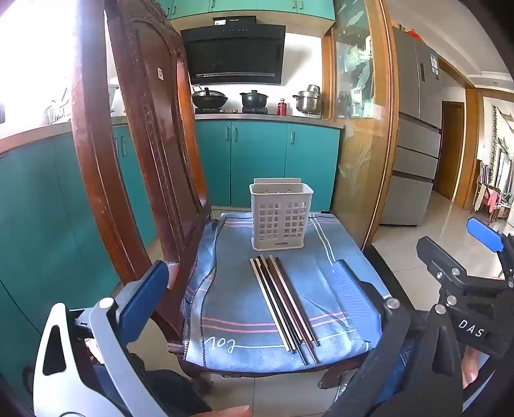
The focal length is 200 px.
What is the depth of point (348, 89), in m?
1.192
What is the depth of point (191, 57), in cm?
137.7
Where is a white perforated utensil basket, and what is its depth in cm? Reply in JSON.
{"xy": [281, 201], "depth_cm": 44.1}
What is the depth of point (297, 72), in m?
1.594
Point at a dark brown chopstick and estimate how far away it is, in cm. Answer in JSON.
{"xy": [291, 313], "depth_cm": 31.0}
